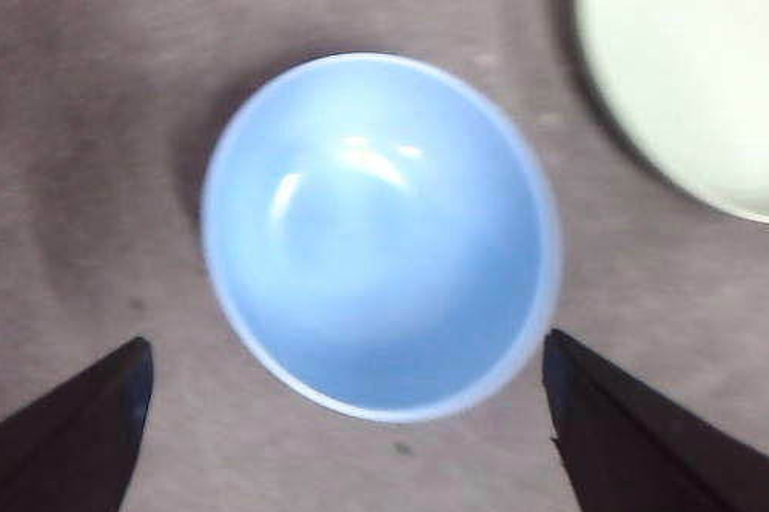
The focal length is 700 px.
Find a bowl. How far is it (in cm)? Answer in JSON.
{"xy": [381, 247], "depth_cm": 30.4}
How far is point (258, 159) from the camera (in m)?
0.274
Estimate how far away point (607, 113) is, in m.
0.363
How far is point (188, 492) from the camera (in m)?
0.269
